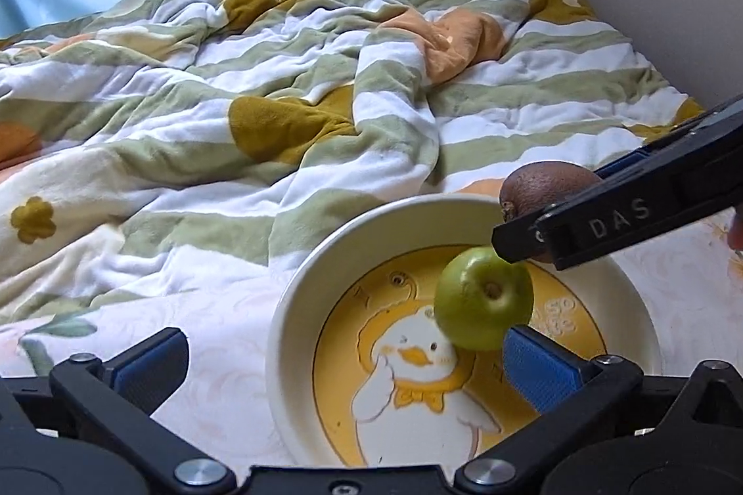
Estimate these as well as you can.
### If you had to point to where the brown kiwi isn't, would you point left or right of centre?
left

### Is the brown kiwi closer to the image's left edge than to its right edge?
no

